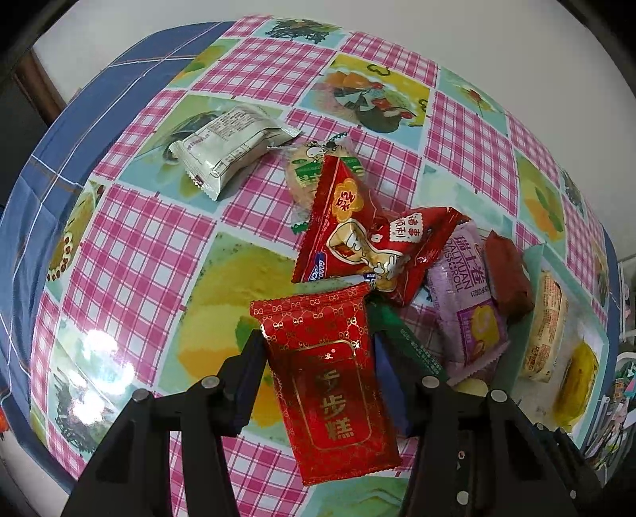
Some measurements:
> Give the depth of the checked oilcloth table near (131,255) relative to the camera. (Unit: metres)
I'd say 0.141 m.
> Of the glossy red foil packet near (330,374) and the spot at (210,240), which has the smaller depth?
The glossy red foil packet near (330,374).
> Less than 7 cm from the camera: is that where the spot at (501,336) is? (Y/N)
N
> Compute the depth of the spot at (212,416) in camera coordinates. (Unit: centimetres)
Roughly 6.2 cm.
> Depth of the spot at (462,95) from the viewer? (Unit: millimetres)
Around 207 mm.
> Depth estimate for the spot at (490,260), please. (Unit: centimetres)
Somewhere near 13.2 cm.
